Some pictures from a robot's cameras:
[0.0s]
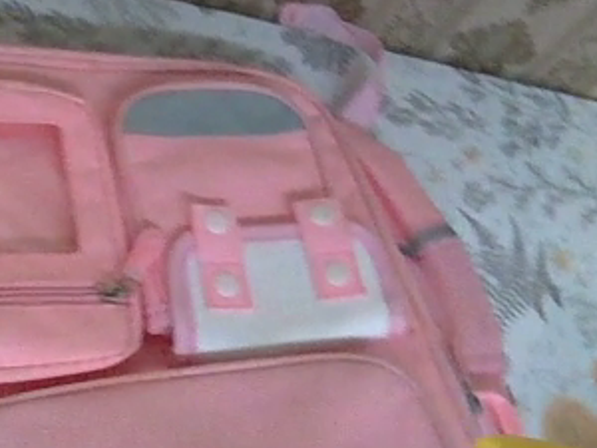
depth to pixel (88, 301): 0.343 meters
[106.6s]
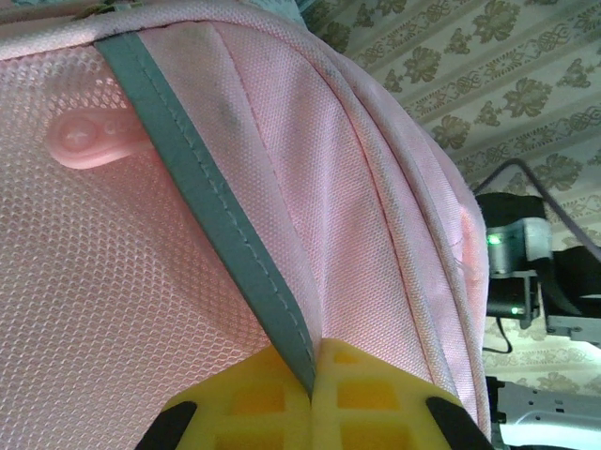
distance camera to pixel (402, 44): 0.703 meters
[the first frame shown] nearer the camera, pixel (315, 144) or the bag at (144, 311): The bag at (144, 311)
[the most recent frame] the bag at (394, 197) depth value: 0.125 meters
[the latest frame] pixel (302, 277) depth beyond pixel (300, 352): 0.023 meters
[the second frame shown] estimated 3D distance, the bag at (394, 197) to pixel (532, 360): 0.821 meters
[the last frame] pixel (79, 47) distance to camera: 0.091 meters
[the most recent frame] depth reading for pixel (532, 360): 0.751 meters
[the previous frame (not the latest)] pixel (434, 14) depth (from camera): 0.571 meters
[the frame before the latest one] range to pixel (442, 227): 0.457 meters
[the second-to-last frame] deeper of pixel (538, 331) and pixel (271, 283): Pixel (538, 331)
